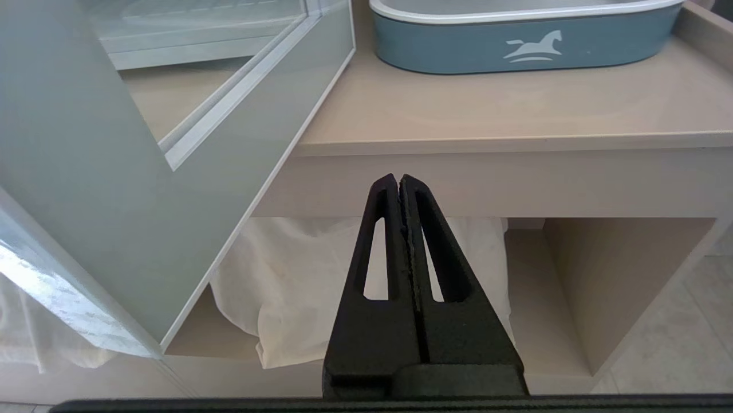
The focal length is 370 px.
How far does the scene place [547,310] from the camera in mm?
717

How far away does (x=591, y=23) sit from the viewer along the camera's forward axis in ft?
1.167

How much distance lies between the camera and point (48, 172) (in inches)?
4.64

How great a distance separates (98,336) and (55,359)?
818mm

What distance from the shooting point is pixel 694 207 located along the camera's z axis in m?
0.356

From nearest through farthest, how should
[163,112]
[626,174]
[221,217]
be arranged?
1. [221,217]
2. [626,174]
3. [163,112]

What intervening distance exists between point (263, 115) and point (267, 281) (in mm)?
452

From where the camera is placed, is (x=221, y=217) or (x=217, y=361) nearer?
(x=221, y=217)

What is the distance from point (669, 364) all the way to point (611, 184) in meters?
0.984

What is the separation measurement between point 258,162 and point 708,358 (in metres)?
1.317

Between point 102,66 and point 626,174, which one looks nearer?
point 102,66

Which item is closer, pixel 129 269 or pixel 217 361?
pixel 129 269

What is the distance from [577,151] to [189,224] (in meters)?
0.304

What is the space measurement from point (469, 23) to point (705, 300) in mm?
1251

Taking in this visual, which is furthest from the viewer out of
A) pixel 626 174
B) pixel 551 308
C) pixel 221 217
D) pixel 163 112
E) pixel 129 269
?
pixel 551 308

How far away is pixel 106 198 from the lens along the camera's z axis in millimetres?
138

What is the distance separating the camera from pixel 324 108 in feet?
1.228

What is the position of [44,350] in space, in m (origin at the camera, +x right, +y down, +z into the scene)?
(-0.651, 0.290, 0.745)

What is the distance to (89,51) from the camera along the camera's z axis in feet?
0.420

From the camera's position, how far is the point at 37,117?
11.4 cm

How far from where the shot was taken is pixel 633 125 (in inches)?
12.17

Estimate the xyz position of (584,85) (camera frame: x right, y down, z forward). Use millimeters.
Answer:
(214, -119, 364)

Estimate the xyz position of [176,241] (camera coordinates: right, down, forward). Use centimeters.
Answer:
(-8.9, 1.6, 17.3)
